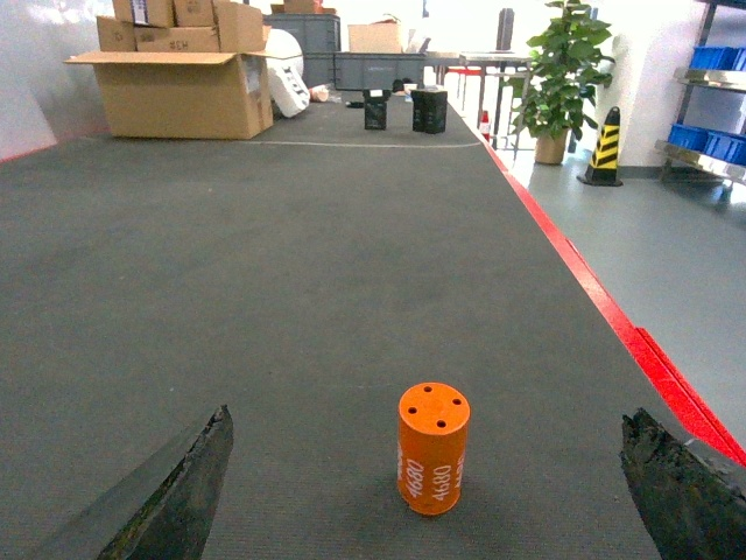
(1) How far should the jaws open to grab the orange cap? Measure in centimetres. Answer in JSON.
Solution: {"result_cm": 4.1}
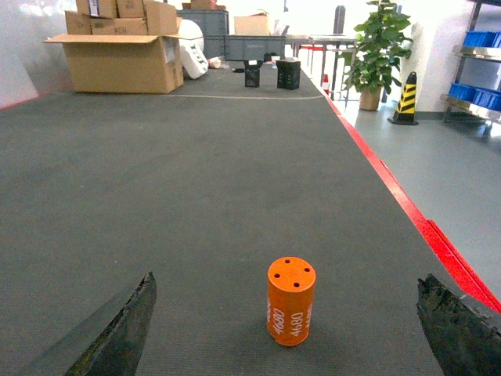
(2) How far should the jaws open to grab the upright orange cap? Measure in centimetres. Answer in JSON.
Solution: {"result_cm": 4.1}
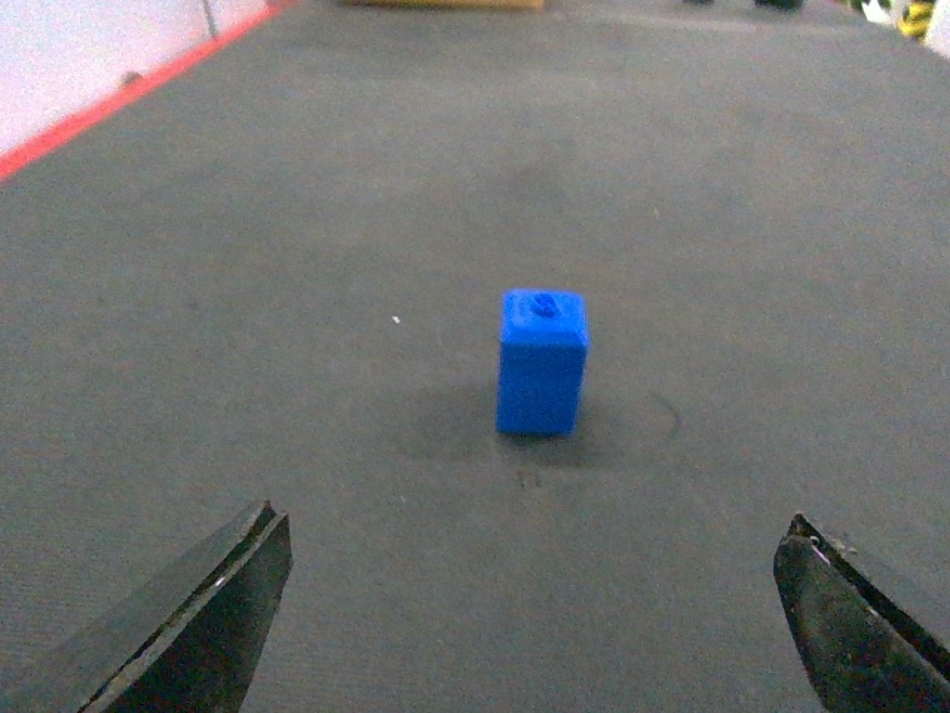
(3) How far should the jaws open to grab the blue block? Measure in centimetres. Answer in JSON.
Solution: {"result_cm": 4.4}
